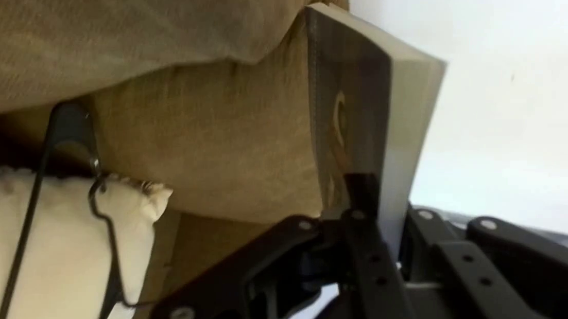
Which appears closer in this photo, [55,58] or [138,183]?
[55,58]

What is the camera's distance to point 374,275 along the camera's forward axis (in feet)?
0.292

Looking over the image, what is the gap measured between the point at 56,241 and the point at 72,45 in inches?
8.50

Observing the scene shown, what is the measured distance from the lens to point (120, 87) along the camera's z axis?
0.426 m

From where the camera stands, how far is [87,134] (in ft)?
1.409

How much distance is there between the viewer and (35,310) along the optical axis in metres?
0.385

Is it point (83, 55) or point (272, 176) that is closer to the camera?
point (83, 55)

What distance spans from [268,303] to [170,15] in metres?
0.249

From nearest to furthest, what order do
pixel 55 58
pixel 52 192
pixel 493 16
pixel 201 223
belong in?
pixel 55 58, pixel 52 192, pixel 493 16, pixel 201 223

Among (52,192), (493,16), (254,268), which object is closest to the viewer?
(254,268)

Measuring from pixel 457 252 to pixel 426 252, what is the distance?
1.0 centimetres

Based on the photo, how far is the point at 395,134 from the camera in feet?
0.373

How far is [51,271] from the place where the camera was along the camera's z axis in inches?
15.67

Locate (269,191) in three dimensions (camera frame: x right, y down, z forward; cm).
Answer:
(-2.3, 4.9, 58.3)

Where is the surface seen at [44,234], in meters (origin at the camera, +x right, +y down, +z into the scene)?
(-0.241, 0.076, 0.391)

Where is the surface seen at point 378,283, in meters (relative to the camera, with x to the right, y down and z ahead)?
(0.022, 0.029, 0.086)

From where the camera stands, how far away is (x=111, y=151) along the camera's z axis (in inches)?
18.69

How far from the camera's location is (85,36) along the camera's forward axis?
11.29 inches

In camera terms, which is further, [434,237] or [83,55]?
[83,55]

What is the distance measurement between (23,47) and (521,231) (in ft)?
1.090

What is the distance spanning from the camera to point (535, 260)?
10.2 cm

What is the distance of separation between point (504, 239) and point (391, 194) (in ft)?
0.116

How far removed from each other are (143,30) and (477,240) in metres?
0.276
